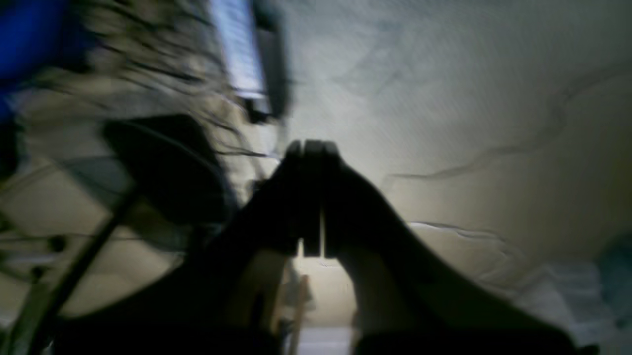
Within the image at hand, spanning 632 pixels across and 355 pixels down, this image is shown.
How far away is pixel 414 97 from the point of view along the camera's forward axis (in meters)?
0.500

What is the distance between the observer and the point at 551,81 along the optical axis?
0.476 meters

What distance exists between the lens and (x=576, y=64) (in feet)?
1.494

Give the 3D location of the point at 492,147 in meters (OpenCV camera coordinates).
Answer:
(0.374, -0.065, 0.569)

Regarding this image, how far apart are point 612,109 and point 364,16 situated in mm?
516

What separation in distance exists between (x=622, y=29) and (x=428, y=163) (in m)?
0.360

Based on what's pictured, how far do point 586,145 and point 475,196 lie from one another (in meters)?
0.236

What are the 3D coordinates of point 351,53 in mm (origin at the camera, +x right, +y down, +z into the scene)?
(60, -209, 450)

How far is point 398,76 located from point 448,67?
0.084 metres

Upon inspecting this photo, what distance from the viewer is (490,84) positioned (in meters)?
0.481

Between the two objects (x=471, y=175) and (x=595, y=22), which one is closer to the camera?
(x=595, y=22)

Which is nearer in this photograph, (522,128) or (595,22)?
(595,22)

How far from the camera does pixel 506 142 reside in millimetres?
559

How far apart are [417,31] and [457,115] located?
0.185 meters

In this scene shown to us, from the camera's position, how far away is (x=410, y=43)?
0.439 metres

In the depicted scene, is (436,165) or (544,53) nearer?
(544,53)

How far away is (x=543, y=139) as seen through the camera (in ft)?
1.822

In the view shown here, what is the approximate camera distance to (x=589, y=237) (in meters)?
0.765

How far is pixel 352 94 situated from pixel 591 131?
1.633ft

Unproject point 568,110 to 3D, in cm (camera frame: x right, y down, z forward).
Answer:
(48.4, -13.0, 51.2)

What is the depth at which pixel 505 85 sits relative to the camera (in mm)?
482
